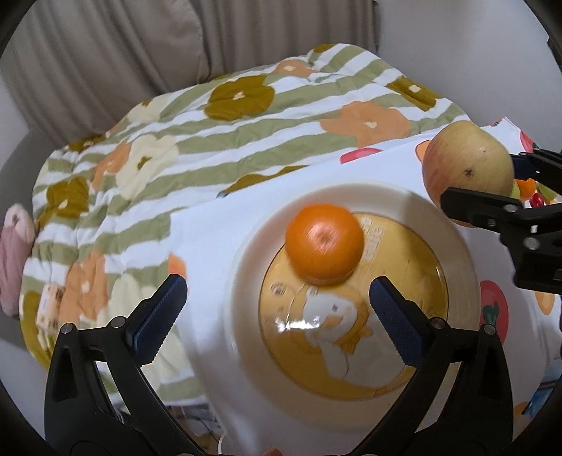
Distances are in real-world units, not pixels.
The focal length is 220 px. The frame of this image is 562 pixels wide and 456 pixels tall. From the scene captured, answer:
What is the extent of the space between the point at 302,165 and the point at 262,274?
0.379m

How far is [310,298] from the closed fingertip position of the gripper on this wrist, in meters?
0.048

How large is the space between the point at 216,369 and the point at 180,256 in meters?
0.116

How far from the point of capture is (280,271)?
0.172 m

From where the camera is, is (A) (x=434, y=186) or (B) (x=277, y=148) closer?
(A) (x=434, y=186)

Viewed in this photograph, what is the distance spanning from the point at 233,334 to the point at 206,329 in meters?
0.047

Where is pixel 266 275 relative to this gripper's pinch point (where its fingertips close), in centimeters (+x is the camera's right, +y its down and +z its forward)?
(-1.0, 1.4, 4.1)

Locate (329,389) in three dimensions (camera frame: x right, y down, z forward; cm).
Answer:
(3.7, 12.6, 11.5)

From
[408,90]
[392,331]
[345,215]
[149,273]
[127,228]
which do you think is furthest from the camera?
[408,90]

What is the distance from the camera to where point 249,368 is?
4.42 inches

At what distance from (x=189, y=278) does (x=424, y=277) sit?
21.2cm

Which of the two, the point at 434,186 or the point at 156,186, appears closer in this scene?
the point at 434,186

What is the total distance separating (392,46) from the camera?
2.756 ft

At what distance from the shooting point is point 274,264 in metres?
0.175

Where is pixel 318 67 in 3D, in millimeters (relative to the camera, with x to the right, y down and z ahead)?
(189, -705, 845)

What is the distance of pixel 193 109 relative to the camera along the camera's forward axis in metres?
0.715

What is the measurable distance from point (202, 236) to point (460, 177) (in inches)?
8.78

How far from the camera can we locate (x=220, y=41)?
0.761m

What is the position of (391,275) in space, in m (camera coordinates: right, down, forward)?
(0.094, 0.050, 0.157)

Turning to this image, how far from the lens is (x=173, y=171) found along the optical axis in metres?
0.549

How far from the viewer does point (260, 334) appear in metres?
0.145

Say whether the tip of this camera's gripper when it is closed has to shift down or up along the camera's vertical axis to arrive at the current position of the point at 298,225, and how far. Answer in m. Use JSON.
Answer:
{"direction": "up", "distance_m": 0.028}

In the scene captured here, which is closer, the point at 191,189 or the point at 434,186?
the point at 434,186

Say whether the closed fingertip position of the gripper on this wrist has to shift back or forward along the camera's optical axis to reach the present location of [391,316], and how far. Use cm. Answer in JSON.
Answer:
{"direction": "back", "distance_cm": 5.0}

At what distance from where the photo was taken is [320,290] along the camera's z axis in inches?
6.34

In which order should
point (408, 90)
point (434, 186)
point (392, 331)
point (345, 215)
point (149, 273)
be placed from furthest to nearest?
point (408, 90)
point (149, 273)
point (345, 215)
point (434, 186)
point (392, 331)

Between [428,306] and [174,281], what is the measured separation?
0.607 feet
